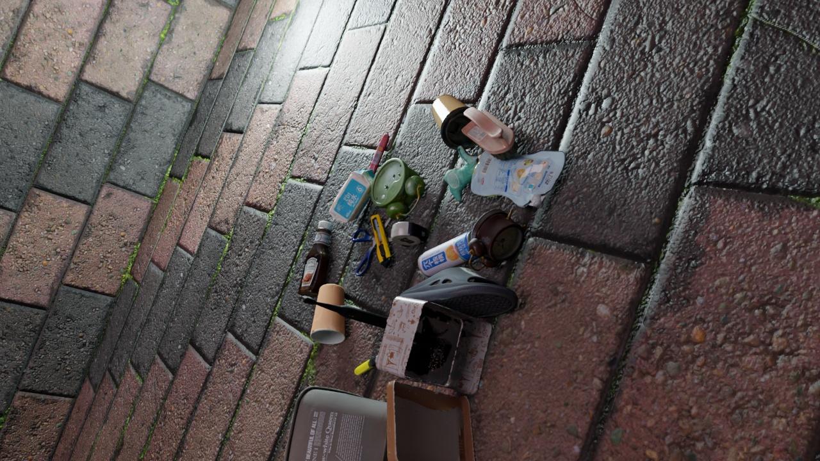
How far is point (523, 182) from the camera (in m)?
1.051
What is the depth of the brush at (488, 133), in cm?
109.7
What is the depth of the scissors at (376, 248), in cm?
136.3
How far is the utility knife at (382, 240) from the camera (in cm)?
132.4
